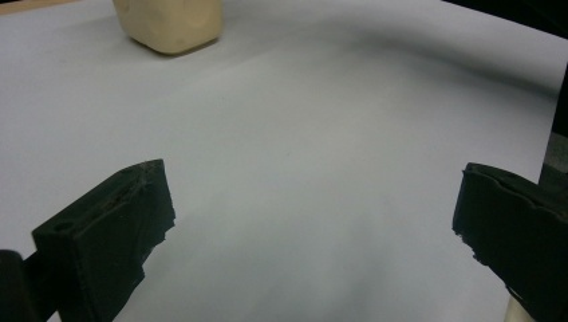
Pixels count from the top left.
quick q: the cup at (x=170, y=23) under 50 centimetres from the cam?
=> yes
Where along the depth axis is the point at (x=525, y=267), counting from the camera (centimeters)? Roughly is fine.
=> 7 centimetres
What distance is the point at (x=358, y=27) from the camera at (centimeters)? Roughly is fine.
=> 38 centimetres
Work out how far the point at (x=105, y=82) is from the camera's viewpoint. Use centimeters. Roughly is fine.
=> 24 centimetres
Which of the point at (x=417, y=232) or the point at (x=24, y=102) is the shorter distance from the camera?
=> the point at (x=417, y=232)
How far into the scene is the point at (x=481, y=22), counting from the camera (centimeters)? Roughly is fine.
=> 44 centimetres
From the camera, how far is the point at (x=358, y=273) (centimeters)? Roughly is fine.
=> 15 centimetres
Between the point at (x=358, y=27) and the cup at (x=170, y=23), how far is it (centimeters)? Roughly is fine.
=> 24 centimetres
